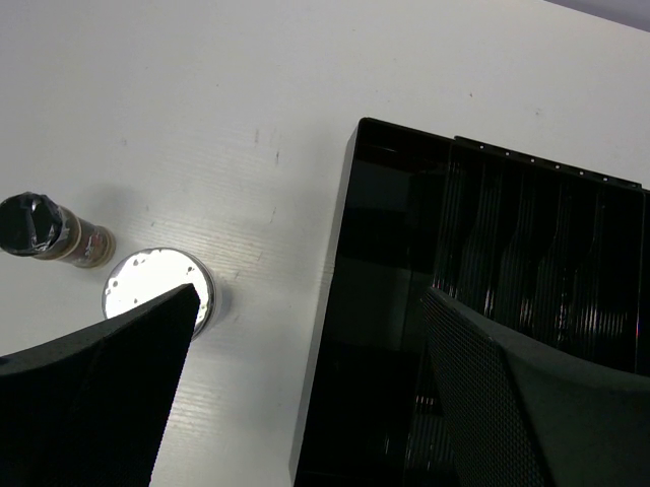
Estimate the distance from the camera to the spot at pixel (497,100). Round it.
0.43 m
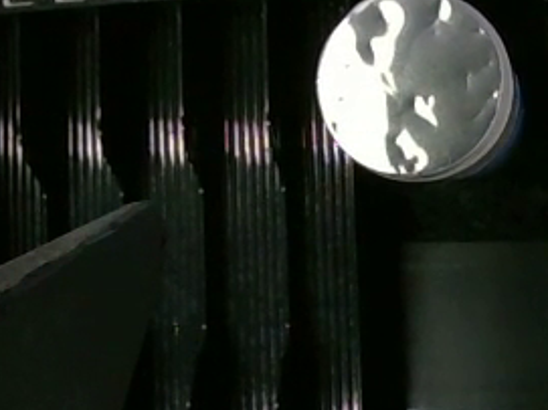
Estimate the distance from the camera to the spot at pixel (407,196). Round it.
0.38 m
